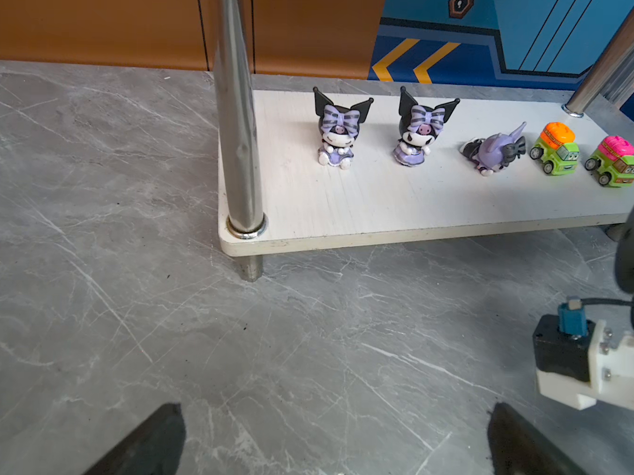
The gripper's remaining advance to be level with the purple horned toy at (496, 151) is 9.7 inches.
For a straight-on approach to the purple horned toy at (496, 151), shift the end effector 6.0 inches to the right and 0.9 inches up.
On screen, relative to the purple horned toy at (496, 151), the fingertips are lower.
